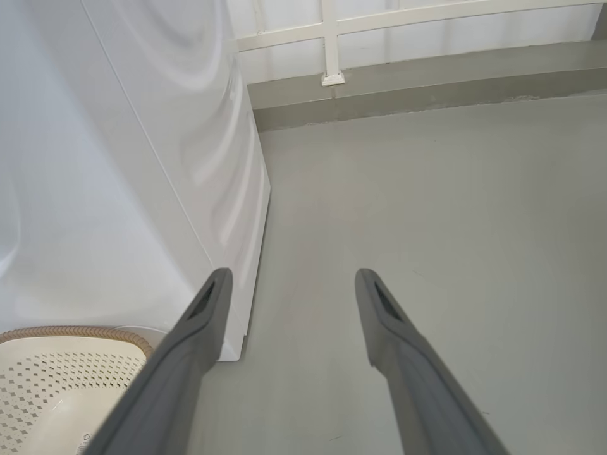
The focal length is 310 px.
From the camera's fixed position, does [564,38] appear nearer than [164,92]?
No

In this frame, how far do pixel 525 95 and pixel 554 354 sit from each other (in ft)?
2.76

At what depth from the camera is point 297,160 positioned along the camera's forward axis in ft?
2.92

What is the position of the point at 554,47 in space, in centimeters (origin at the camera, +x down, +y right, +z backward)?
(-59.7, 83.3, -109.1)

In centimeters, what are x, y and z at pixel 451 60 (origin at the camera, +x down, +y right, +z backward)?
(-56.1, 49.7, -111.4)

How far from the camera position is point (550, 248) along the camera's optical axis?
21.81 inches

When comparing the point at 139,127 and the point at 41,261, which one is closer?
the point at 139,127

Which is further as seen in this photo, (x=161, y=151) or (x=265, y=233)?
(x=265, y=233)

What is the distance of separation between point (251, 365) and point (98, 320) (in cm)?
22.0

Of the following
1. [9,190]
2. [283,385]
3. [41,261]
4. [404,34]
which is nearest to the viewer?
[9,190]

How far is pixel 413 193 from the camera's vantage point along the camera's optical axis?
711 millimetres

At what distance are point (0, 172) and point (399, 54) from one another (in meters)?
1.25

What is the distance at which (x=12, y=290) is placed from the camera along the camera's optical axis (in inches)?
12.48

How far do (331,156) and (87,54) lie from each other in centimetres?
71.9

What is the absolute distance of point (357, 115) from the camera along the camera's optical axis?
102.0 cm

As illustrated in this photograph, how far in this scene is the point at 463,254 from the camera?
566 mm

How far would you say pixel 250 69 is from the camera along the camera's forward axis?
1.16m

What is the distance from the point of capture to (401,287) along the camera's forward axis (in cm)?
52.8

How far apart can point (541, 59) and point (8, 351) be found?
1.47 metres

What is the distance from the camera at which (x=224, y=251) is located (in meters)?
0.41

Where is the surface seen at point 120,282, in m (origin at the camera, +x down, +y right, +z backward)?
(0.057, -0.191, -0.306)

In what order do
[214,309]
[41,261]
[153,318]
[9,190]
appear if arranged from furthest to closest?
[153,318] → [41,261] → [9,190] → [214,309]

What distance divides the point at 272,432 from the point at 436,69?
114.6 cm
